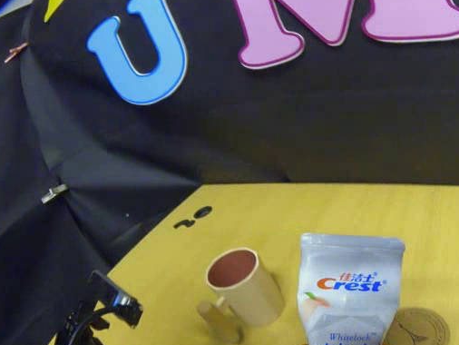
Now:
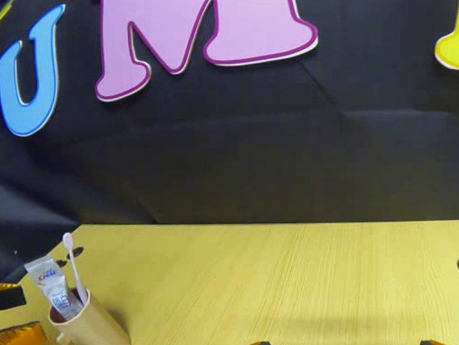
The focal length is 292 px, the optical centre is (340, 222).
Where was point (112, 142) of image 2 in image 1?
[253, 107]
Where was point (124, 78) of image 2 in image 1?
[274, 47]
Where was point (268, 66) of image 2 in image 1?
[428, 45]
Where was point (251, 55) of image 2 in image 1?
[413, 34]
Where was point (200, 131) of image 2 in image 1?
[356, 98]
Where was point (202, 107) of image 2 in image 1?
[359, 77]
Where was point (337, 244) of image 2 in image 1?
out of view
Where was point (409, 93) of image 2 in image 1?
out of view
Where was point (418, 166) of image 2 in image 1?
out of view
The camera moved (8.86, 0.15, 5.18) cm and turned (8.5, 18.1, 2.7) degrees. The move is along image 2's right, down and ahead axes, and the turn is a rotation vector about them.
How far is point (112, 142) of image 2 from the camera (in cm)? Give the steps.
Match in image 1: (253, 107)
Lens distortion: too large to triangulate
Depth ≈ 38.4 cm
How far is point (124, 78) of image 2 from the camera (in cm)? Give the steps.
Match in image 1: (274, 47)
Lens distortion: too large to triangulate
Depth ≈ 29.6 cm
